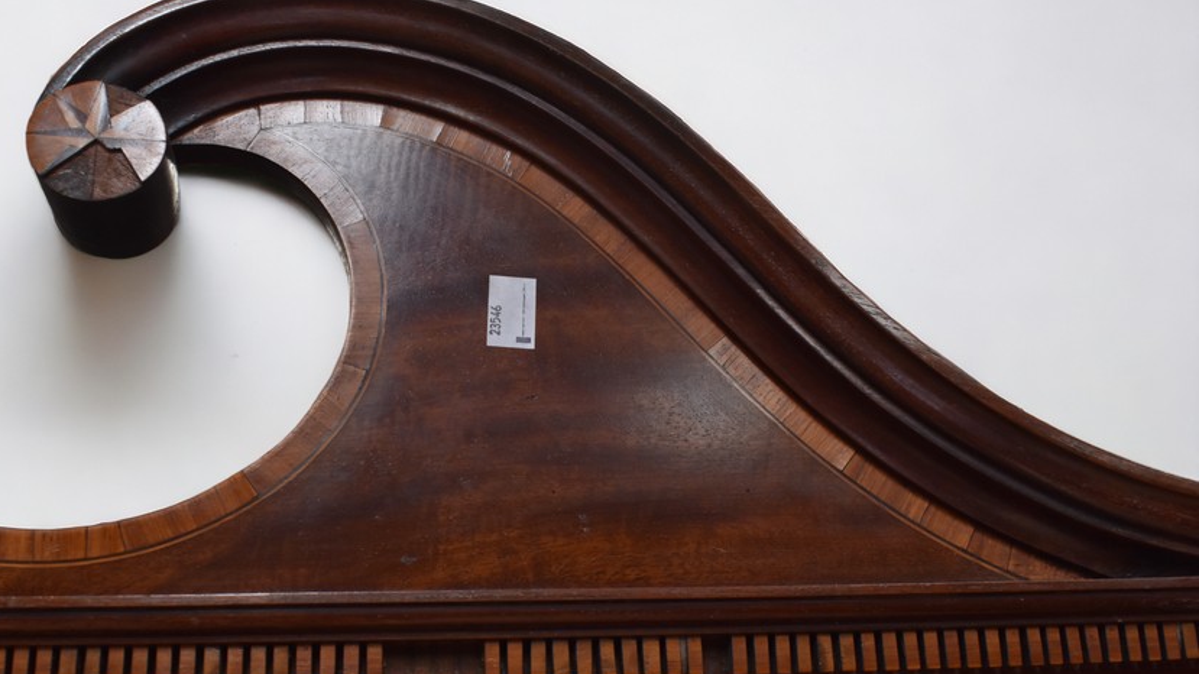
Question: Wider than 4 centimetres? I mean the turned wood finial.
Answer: Yes

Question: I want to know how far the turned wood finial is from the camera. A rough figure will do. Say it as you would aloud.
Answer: Eighty-nine centimetres

